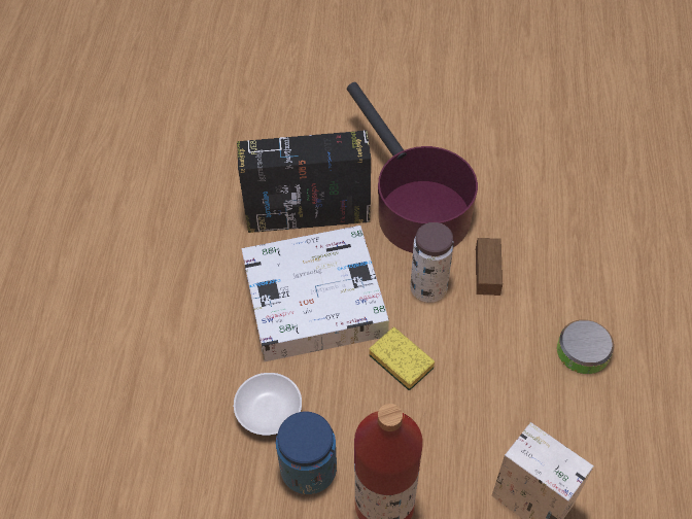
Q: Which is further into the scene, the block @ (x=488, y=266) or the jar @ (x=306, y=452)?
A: The block
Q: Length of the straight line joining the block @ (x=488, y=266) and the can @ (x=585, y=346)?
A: 21 cm
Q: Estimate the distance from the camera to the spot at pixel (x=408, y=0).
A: 205 cm
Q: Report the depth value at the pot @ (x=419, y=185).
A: 176 cm
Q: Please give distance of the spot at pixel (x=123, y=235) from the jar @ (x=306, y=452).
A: 59 cm
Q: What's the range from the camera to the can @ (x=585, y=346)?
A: 153 cm
